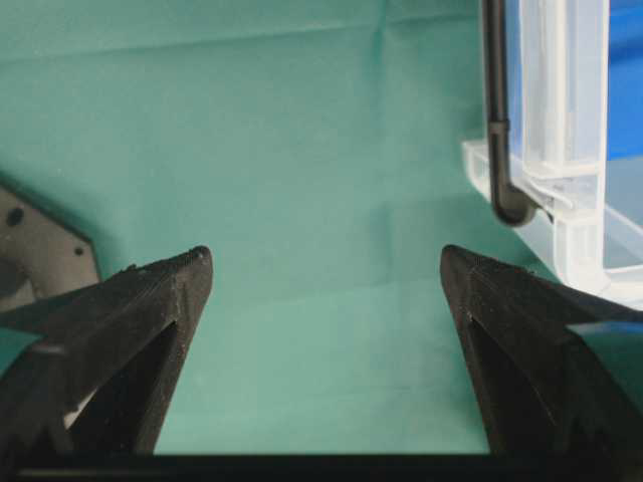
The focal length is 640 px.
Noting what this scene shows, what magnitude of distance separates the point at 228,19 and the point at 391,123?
4.37 inches

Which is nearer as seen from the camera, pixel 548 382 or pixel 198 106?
pixel 548 382

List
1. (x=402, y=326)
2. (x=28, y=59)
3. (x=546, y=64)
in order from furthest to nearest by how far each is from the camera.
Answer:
(x=402, y=326) > (x=28, y=59) > (x=546, y=64)

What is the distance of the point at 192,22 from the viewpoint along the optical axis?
1.167ft

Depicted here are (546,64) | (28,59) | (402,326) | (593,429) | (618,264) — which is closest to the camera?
(593,429)

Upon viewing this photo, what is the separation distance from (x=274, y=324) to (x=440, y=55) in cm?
19.8

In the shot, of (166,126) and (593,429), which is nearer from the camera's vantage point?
(593,429)

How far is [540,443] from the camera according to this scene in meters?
0.12

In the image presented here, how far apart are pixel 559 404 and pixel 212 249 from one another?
0.32 meters

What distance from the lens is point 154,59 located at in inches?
14.22

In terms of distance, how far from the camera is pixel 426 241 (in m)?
0.41

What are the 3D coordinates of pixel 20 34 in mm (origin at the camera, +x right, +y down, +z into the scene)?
(-161, -112, 353)

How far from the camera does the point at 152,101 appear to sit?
1.210ft

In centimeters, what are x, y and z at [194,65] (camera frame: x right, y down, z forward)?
(-6.7, -9.7, 36.4)

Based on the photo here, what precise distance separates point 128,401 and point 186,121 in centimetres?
26.6

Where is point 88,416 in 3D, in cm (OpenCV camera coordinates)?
(-4.4, 3.6, 12.6)

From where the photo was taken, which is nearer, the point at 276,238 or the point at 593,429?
the point at 593,429

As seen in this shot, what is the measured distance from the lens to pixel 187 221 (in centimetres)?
39.4

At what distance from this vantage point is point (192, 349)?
1.399ft

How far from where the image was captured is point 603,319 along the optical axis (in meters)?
0.11

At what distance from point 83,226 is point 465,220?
238 millimetres

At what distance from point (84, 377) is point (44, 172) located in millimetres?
313

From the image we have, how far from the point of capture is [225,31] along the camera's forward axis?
1.176ft
